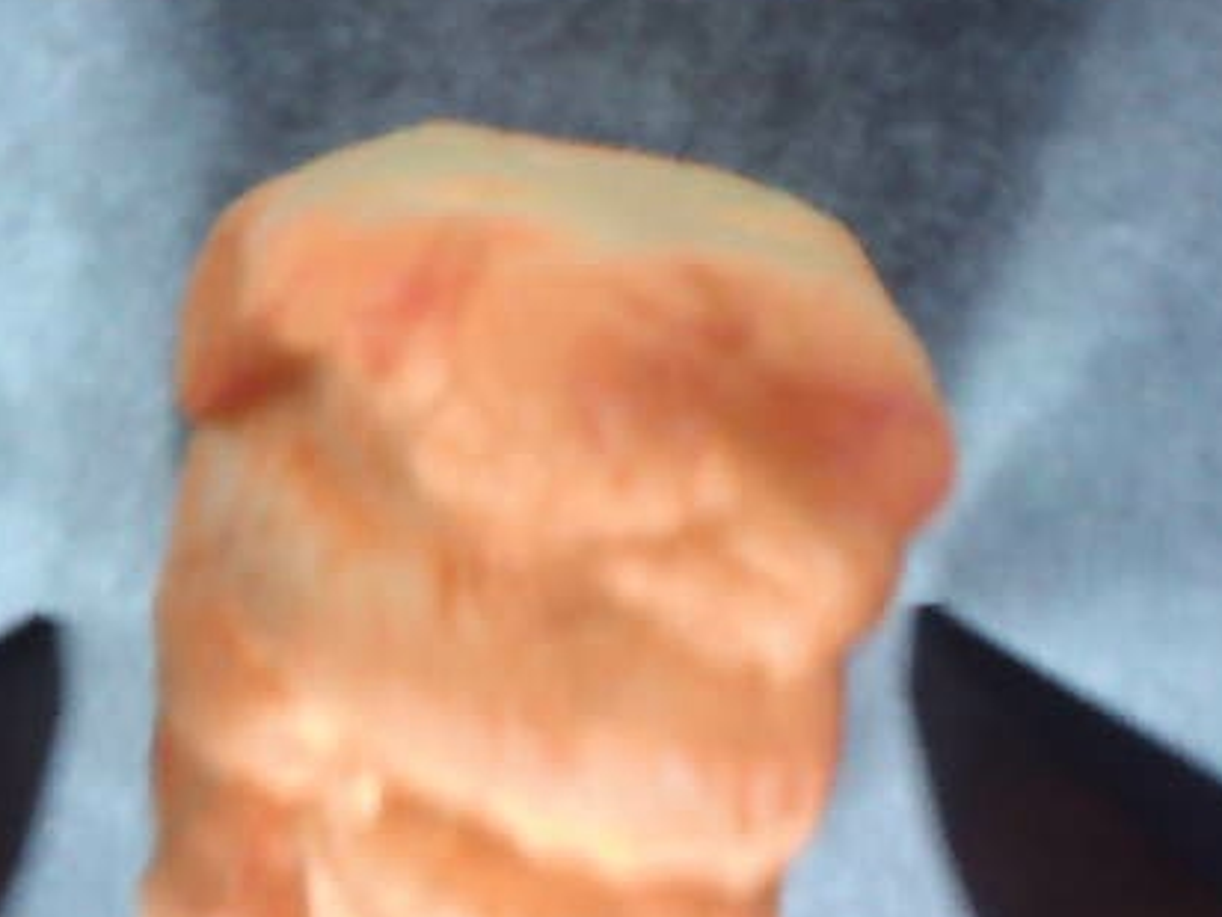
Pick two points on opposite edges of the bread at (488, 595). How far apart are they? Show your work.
True size ~ 5.1 cm
Endpoints: (165, 582), (882, 612)
Apparent size = sqrt((882 - 165)**2 + (612 - 582)**2) = 718 px
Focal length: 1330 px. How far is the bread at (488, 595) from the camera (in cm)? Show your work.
Depth = focal length * true size / apparent size = 1330 * 5.1 / 718 = 9.4 cm
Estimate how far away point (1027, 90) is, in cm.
11.3
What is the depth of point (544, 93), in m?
0.12
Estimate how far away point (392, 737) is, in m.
0.09
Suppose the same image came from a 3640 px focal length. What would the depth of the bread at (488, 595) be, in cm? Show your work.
Depth = focal length * true size / apparent size = 3640 * 5.1 / 718 = 25.9 cm
